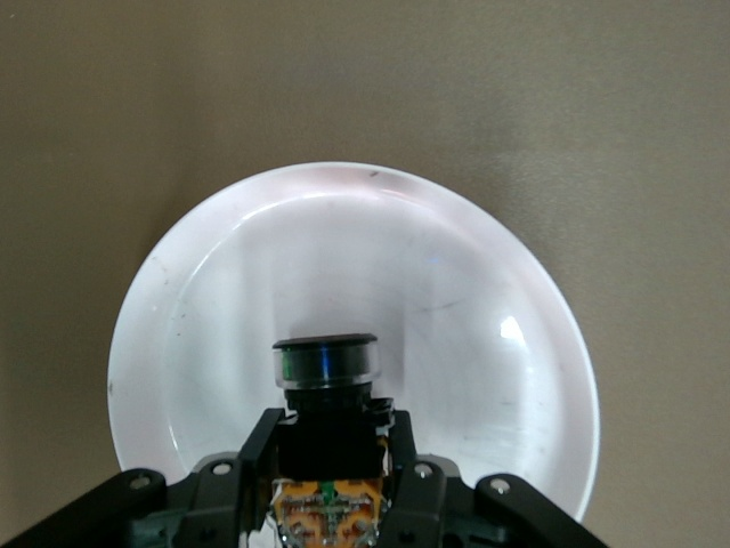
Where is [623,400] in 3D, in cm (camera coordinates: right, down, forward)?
(9.4, 4.6, 16.1)

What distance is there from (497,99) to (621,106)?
0.137 feet

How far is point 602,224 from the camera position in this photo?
0.16 m

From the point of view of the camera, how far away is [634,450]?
0.16 m

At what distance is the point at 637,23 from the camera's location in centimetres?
14.8

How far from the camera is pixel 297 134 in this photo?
0.562 feet

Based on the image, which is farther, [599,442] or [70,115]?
[70,115]

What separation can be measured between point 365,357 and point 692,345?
0.383ft

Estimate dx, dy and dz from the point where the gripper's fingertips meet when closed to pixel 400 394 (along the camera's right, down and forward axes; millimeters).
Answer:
(24, -14, 7)

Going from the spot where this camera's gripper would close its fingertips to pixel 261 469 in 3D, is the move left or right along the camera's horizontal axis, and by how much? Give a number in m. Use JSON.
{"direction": "left", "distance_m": 0.020}

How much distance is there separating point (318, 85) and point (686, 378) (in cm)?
17.3

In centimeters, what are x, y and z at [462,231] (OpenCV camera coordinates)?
(3.3, -1.6, 15.6)

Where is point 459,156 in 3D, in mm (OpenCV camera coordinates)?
(34, -44, 162)

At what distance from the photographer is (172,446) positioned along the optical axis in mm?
184

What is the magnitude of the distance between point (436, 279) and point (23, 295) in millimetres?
187

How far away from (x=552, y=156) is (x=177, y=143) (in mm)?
147

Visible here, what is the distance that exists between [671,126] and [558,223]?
48 mm

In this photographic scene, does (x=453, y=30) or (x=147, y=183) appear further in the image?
(x=147, y=183)

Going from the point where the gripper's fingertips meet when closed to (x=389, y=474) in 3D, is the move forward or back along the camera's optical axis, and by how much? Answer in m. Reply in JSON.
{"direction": "back", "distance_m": 0.027}

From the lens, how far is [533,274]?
0.494 feet

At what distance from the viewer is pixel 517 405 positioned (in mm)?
163

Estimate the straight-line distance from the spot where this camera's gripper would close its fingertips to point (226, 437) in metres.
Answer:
0.05

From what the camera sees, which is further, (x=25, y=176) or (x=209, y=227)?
(x=25, y=176)

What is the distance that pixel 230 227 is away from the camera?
0.17 meters

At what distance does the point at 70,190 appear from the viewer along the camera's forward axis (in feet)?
0.63
